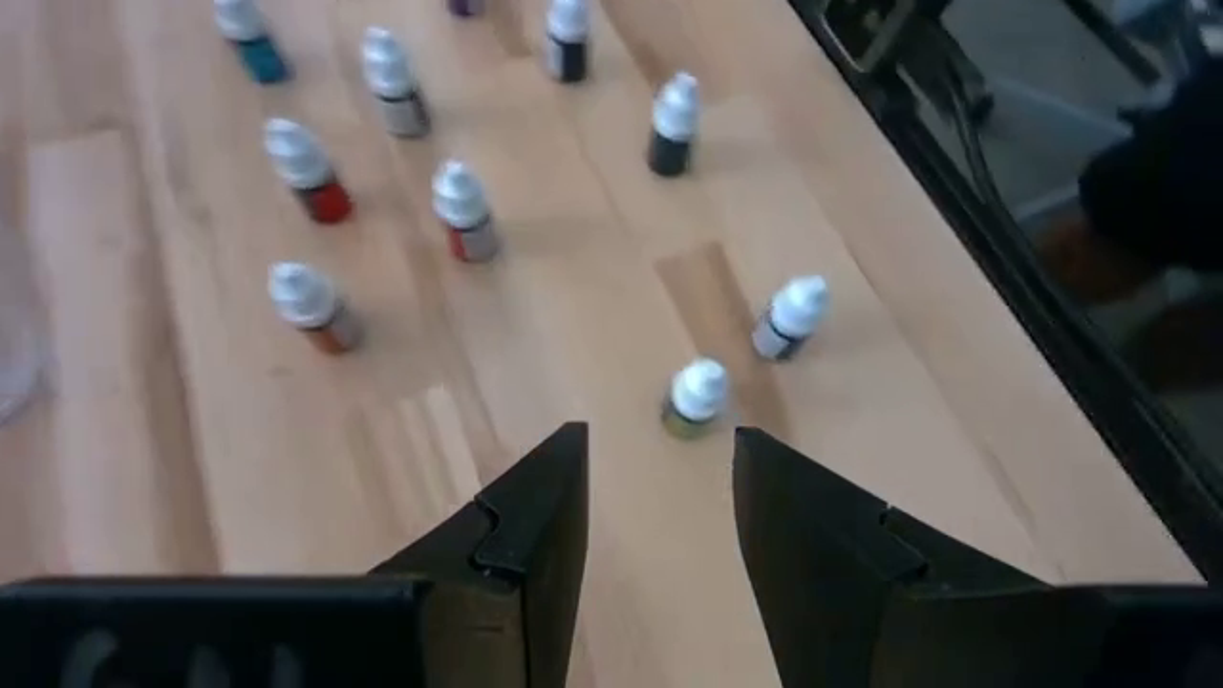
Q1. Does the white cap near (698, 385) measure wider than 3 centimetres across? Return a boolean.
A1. false

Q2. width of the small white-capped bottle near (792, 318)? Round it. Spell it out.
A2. two centimetres

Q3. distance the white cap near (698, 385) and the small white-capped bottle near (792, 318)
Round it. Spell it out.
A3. four centimetres

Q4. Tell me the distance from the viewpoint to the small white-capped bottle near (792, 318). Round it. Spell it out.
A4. twenty-one centimetres

